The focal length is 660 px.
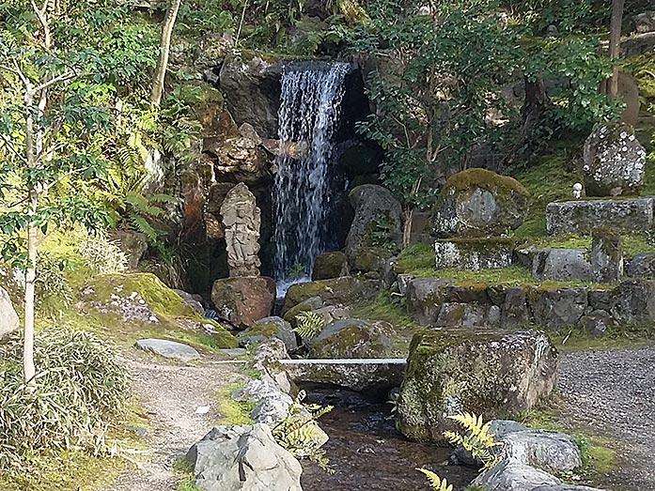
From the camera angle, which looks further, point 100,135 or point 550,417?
point 100,135

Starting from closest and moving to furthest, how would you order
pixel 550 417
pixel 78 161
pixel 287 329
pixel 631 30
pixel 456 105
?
pixel 78 161
pixel 550 417
pixel 287 329
pixel 456 105
pixel 631 30

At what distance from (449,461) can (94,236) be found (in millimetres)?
7380

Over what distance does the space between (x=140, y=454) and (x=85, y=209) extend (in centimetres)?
186

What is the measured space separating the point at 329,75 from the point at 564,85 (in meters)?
6.07

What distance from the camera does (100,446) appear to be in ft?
15.1

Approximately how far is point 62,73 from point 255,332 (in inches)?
255

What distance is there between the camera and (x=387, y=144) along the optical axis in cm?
1407

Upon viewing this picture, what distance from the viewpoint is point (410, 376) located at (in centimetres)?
675

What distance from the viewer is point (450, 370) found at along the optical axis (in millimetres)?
6512

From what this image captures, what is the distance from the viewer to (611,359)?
8.12 meters

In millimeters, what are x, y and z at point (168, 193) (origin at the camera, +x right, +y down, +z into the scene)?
(-3732, -1214, 15398)

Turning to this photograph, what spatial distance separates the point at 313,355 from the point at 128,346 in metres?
2.58

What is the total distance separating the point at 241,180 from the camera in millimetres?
16766

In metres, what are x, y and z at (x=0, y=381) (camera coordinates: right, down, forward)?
(-2.29, 0.95, 4.58)

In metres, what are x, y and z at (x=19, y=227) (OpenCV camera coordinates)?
(-1.90, -0.11, 4.04)

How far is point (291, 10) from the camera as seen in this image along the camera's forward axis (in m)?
20.3

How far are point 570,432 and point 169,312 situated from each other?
609 cm

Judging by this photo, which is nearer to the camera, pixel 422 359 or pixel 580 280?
pixel 422 359

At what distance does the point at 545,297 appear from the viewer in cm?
953

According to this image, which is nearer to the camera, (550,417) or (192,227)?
(550,417)

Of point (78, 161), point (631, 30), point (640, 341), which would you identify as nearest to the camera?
point (78, 161)

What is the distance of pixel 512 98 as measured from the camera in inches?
653
